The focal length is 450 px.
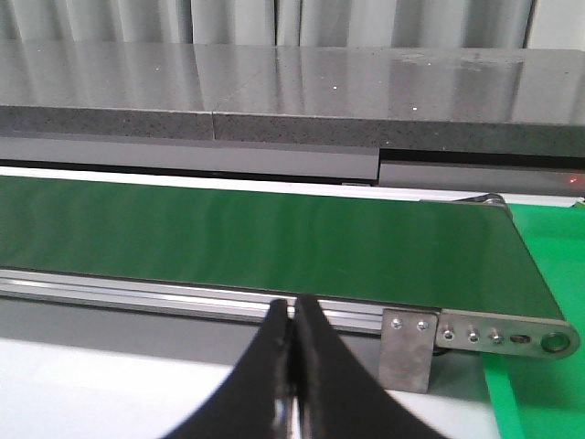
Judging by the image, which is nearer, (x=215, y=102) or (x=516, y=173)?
(x=516, y=173)

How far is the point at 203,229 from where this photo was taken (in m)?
0.377

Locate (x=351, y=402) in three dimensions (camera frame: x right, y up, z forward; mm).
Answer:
(9, -30, 69)

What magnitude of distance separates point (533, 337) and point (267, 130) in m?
0.402

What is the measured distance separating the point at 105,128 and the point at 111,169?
68mm

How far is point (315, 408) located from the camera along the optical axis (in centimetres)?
6.9

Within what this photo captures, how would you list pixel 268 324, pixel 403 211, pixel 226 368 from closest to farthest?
pixel 268 324 < pixel 226 368 < pixel 403 211

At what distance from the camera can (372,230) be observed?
37.2 cm

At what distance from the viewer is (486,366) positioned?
29.7cm

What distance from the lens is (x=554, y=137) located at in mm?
534

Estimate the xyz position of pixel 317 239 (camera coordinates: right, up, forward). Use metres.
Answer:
(0.023, -0.024, 0.362)

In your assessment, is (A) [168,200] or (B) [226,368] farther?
(A) [168,200]

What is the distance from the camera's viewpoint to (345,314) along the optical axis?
29.8cm

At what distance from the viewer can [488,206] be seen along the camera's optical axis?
1.334 ft

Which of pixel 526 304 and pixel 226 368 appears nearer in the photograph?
pixel 526 304

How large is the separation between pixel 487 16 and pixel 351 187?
708mm

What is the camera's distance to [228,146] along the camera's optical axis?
0.620m

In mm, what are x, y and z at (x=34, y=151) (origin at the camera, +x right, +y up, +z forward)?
(-376, 85, 669)

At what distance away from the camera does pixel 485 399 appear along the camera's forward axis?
31.1cm

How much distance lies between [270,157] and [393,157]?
16.6 cm

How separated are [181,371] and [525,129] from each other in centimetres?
46.3

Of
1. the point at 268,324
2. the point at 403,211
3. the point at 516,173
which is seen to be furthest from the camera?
the point at 516,173

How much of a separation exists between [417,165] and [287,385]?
0.554 metres
